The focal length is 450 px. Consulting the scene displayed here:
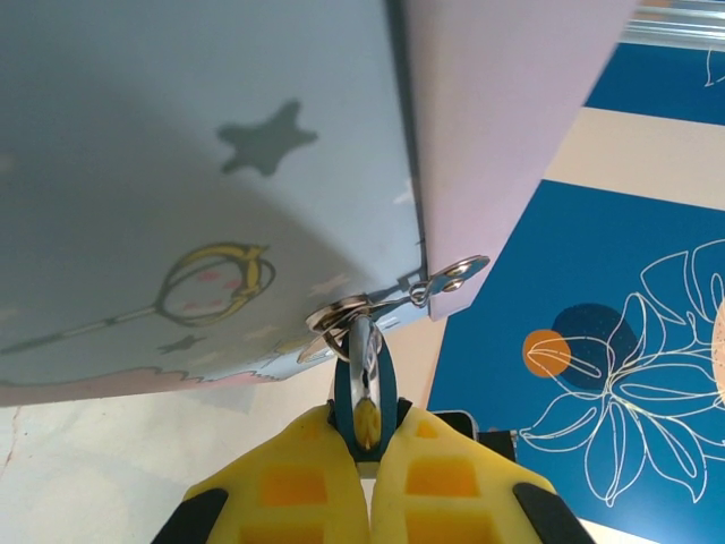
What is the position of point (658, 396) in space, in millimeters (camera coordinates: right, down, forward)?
(366, 154, 546)

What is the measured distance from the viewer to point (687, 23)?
22.76 inches

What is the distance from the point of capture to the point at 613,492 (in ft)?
1.78

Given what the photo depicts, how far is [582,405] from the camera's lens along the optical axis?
1.844ft

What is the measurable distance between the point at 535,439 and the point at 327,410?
0.56 meters

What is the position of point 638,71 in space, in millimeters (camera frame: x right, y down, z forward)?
(375, -272, 601)

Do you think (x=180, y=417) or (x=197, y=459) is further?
(x=197, y=459)

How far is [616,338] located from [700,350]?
0.314 feet

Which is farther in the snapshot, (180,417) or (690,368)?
(690,368)

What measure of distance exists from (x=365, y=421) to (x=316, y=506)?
19 mm

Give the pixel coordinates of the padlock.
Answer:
(367,385)

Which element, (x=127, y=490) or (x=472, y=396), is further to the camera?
(x=472, y=396)

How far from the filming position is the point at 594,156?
59.9 centimetres

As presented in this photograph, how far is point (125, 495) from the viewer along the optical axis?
8.33 inches

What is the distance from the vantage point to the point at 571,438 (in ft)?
1.84

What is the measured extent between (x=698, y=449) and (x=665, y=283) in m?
0.20

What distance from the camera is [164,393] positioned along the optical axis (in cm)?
22.5

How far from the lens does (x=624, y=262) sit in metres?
0.57
